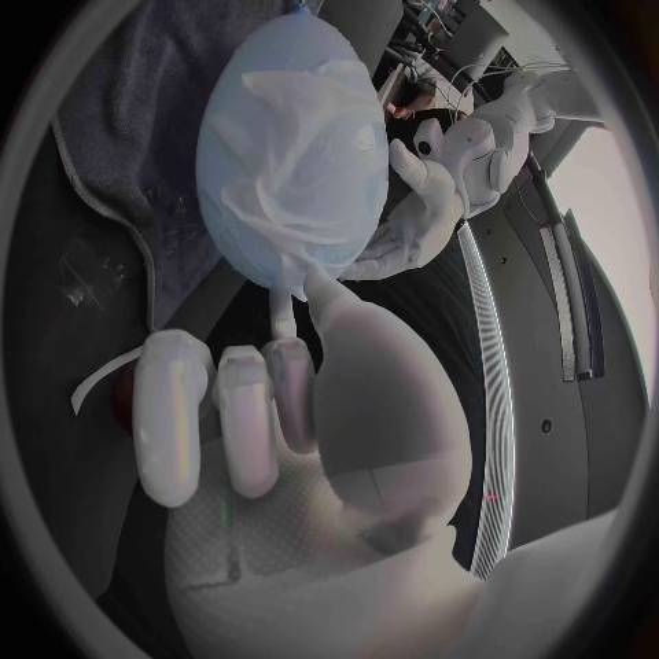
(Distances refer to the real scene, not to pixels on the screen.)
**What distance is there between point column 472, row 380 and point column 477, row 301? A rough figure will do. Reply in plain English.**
Point column 472, row 380 and point column 477, row 301 are 0.8 m apart.

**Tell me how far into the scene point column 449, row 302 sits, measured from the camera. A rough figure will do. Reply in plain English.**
The distance between the camera and point column 449, row 302 comes out to 1.4 m.

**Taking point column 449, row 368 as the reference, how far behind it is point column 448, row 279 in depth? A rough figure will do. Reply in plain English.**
Point column 448, row 279 is farther from the camera than point column 449, row 368 by 0.4 m.

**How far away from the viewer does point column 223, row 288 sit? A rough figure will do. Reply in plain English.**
From the viewpoint of this photo, point column 223, row 288 is 0.3 m away.

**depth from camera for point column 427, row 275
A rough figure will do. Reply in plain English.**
Point column 427, row 275 lies at roughly 1.4 m from the camera.

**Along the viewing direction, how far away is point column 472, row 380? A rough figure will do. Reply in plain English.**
The distance between the lens and point column 472, row 380 is 1.1 m.

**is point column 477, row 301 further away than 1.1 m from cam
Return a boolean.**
true

